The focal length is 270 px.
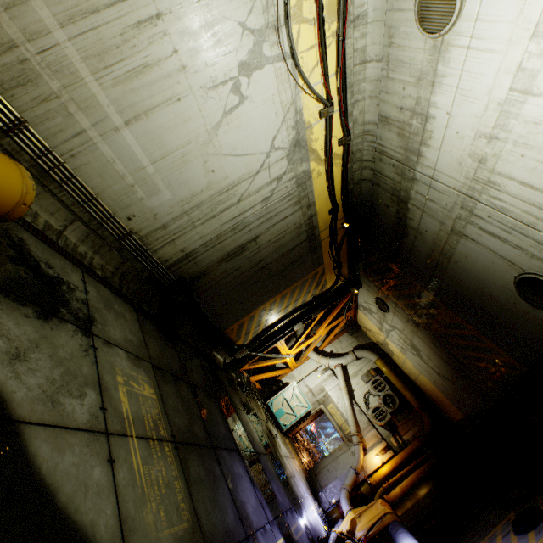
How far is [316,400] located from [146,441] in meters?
13.1

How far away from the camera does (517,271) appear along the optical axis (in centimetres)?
565

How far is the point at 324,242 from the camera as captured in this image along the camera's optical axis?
9.40m

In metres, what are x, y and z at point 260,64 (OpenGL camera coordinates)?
(-0.21, 3.70, -4.86)

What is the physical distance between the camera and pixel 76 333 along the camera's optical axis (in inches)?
144

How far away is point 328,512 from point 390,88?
15.8 m

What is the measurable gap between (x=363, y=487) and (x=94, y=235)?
1445 cm

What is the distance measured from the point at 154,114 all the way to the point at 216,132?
113 cm

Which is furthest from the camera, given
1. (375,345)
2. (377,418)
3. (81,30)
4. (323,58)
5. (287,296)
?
(375,345)

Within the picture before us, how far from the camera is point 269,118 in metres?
5.57

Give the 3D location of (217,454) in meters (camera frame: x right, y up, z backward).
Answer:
(-1.08, -3.68, -5.46)

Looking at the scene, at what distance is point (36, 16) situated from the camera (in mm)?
3273

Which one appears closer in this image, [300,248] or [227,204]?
[227,204]

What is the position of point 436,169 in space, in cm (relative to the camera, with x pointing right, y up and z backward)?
(361, 224, -594)

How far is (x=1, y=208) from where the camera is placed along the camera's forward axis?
9.74 feet

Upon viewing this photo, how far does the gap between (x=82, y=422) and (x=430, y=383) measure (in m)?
13.8

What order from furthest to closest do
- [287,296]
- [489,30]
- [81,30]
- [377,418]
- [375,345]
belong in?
[375,345]
[377,418]
[287,296]
[489,30]
[81,30]

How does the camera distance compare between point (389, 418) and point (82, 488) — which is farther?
point (389, 418)

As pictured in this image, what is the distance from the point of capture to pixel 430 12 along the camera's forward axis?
4.35 meters

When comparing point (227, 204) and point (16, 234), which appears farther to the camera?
point (227, 204)

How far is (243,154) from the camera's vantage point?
579cm

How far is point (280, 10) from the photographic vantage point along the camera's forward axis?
4.50 metres

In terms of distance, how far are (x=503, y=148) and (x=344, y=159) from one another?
3.48m
